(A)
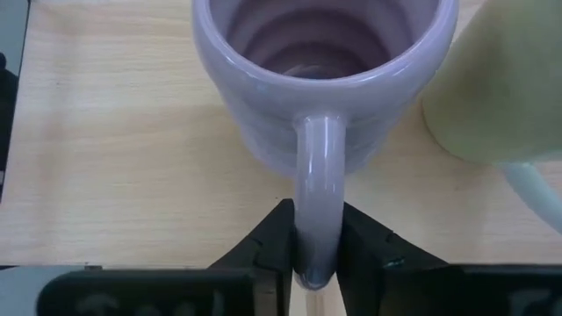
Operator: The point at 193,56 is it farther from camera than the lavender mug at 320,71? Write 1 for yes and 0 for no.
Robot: 1
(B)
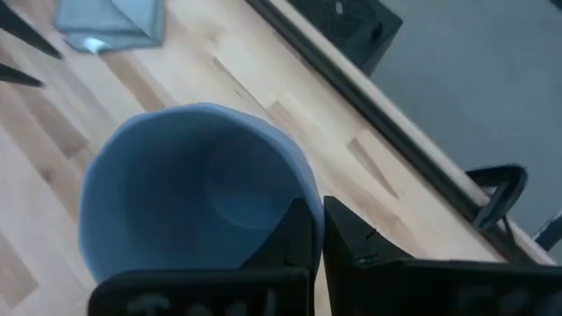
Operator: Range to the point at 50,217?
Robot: 400 mm
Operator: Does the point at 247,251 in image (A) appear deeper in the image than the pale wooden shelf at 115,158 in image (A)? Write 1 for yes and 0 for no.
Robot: 0
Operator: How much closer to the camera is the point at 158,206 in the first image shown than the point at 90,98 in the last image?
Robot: 237 mm
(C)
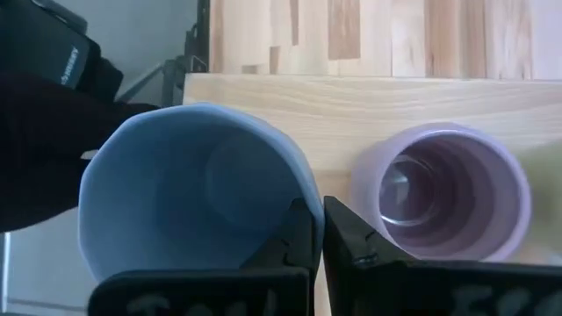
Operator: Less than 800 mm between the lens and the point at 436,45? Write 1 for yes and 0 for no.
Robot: 1
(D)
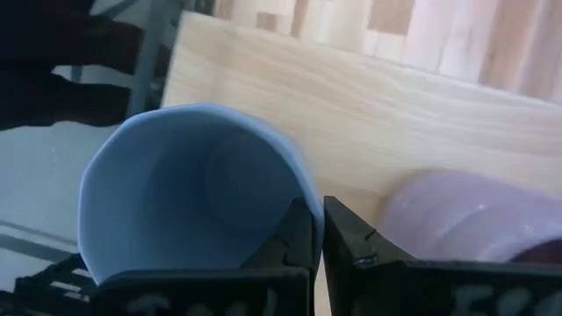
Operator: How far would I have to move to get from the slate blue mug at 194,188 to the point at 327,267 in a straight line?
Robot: 92 mm
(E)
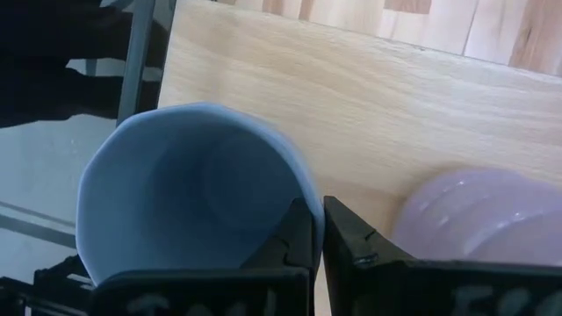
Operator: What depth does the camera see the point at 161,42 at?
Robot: 183 mm
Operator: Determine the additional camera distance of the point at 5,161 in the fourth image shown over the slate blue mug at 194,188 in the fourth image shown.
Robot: 1058 mm
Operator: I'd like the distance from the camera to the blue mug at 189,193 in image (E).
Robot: 150 mm
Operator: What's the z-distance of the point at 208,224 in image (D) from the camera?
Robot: 158 mm
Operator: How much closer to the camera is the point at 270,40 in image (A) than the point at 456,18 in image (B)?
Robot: 1171 mm
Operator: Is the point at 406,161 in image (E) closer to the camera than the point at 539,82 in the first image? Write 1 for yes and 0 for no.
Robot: 0
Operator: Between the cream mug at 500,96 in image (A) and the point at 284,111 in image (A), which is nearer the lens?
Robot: the point at 284,111 in image (A)
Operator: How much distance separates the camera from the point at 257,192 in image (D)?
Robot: 165 mm
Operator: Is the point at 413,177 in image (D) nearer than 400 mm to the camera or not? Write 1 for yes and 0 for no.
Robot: 1
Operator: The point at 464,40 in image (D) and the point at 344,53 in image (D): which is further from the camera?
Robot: the point at 464,40 in image (D)
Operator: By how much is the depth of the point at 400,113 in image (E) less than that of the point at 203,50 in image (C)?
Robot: 280 mm
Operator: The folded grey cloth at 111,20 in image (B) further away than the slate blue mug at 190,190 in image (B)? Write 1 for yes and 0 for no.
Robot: 1
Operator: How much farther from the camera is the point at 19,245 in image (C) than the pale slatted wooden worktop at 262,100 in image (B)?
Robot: 1070 mm
